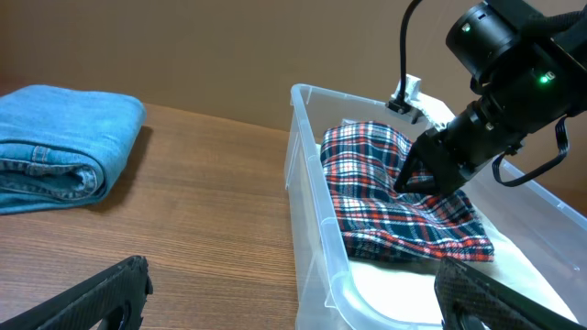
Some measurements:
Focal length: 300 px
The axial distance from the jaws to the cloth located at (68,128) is 10.6 in.
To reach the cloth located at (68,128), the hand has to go left.
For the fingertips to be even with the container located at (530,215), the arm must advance 7.7 in.
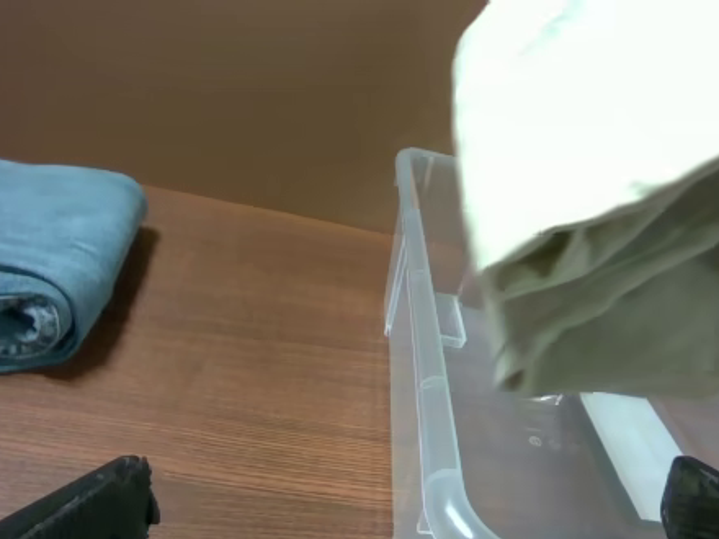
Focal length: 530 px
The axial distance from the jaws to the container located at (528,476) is 7.3 in.
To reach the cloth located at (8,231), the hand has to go left.
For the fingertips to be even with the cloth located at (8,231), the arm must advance 10.7 in.
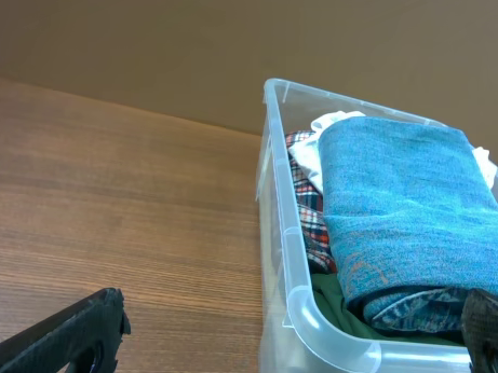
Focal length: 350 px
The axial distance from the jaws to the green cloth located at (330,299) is 4.2 in.
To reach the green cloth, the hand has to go right.
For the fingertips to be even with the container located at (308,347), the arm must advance 1.0 in.
